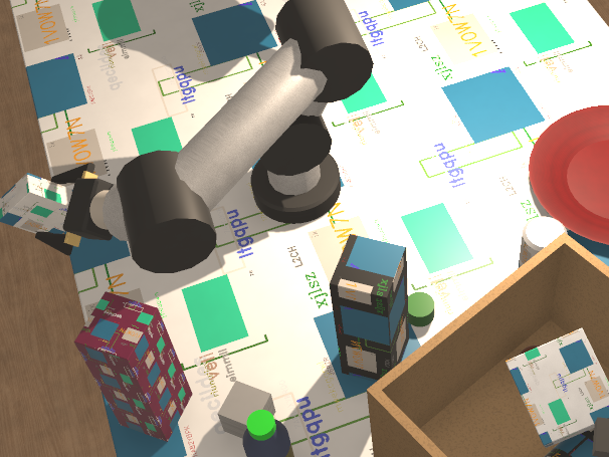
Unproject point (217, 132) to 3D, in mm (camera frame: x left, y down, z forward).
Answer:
(99, -110, 1142)

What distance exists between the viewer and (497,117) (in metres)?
1.477

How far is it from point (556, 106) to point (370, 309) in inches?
21.90

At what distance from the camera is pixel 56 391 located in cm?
211.8

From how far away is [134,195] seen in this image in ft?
3.638

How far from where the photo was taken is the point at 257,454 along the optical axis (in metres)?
1.082

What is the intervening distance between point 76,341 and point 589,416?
553 mm

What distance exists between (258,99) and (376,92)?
412 mm

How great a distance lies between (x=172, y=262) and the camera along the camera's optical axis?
44.52 inches

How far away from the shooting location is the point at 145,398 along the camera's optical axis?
44.25 inches

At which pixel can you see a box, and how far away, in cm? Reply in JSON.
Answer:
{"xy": [370, 306], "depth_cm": 109.3}

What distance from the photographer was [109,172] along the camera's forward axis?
148.7cm

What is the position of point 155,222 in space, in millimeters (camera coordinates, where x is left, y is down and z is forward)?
(160, -7, 1074)

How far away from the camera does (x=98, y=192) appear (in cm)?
121.3
